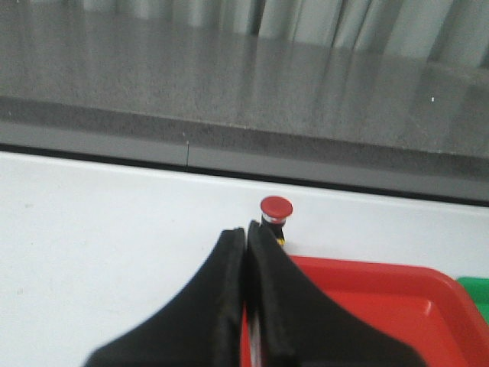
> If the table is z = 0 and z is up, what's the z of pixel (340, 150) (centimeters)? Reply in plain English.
Relative to the table, the height of pixel (340, 150) is 7.7cm.
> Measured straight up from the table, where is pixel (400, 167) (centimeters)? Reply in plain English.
Measured up from the table, pixel (400, 167) is at 6.0cm.
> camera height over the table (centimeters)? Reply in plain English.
The camera is 33.8cm above the table.
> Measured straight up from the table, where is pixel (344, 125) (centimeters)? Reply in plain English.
Measured up from the table, pixel (344, 125) is at 9.5cm.
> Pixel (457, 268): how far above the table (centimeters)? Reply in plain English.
Measured up from the table, pixel (457, 268) is at 0.0cm.
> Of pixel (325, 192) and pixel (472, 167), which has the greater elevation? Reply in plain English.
The one that's higher is pixel (472, 167).
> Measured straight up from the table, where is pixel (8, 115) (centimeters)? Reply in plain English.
Relative to the table, the height of pixel (8, 115) is 6.5cm.
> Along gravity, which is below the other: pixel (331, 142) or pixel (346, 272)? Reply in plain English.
The one that's lower is pixel (346, 272).
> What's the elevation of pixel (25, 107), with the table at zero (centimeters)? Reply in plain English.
Measured up from the table, pixel (25, 107) is at 8.1cm.
